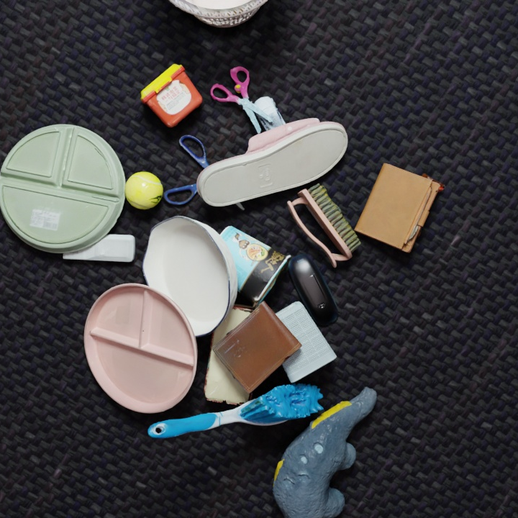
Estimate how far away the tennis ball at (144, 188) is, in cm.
114.6
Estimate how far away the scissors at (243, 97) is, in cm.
114.5
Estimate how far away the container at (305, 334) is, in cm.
114.8
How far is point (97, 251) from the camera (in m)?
1.160
